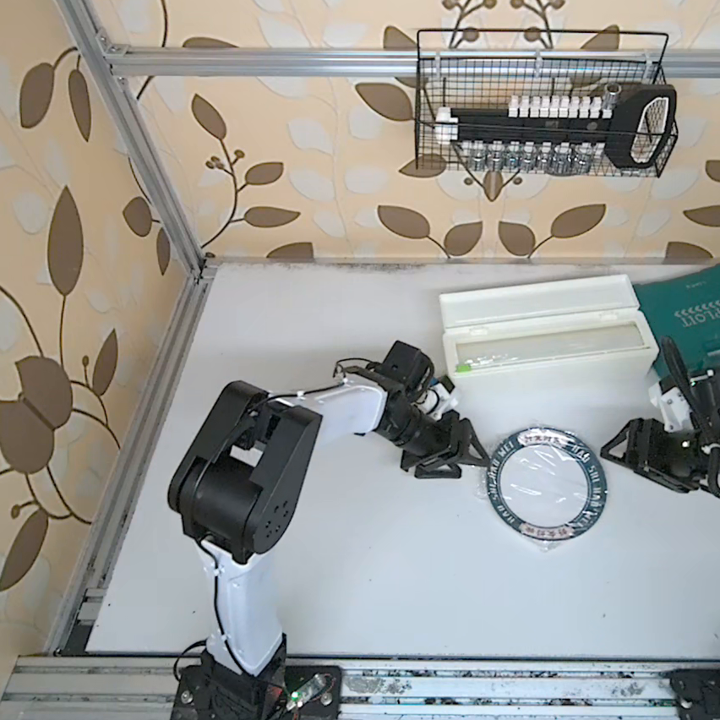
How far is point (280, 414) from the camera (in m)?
0.567
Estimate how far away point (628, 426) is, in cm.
82.3
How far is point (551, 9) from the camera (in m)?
0.891
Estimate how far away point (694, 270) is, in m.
1.178
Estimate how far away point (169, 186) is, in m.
1.132
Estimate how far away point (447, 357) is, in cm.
99.3
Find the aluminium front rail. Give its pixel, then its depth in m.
(372, 700), 0.763 m
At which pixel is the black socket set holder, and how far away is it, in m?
(634, 126), 0.855 m
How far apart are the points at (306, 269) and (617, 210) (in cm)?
61.4
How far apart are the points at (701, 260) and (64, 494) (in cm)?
116.5
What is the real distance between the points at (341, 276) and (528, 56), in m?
0.536
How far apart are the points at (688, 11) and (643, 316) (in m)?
0.462
